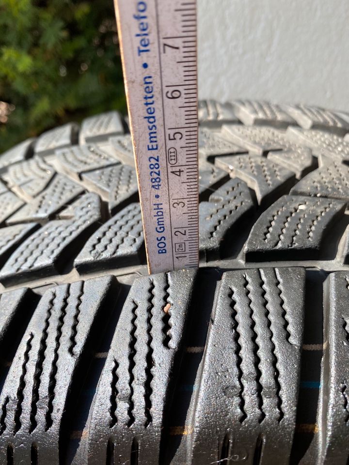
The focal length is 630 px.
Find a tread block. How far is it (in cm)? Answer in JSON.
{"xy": [293, 229], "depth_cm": 20.1}
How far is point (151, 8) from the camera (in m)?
0.156
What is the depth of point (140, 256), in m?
0.202
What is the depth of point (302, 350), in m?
0.171
